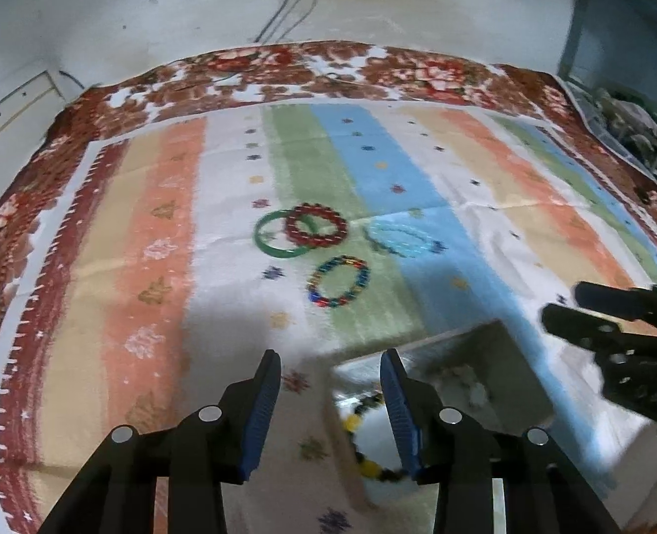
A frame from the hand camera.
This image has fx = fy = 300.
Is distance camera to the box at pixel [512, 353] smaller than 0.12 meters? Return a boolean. False
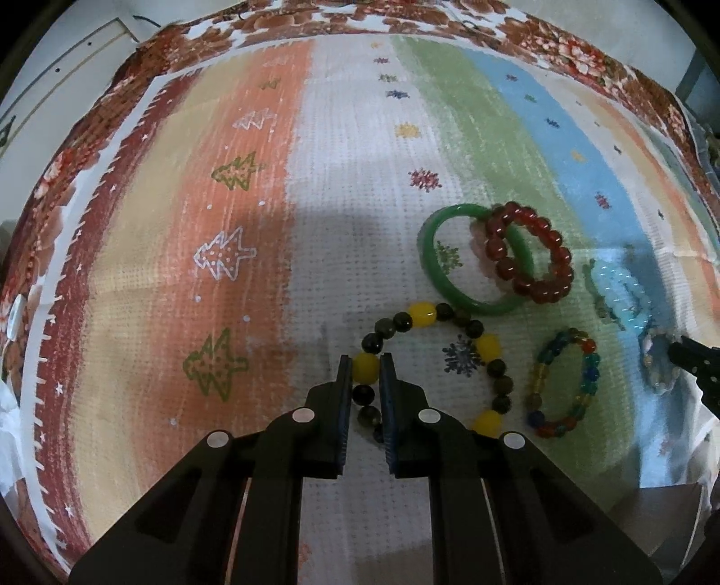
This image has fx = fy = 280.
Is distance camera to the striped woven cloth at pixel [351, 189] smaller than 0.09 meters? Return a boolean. False
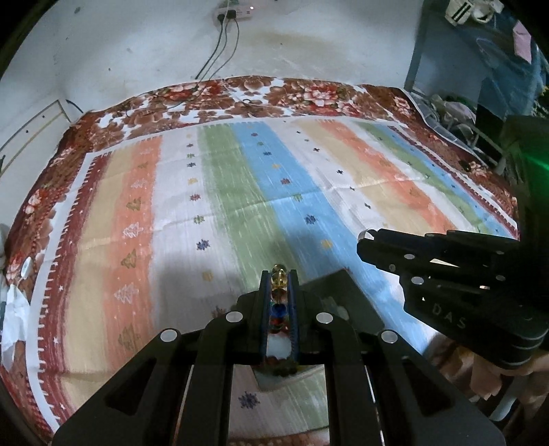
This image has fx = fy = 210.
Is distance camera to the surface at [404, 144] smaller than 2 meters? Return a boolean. True
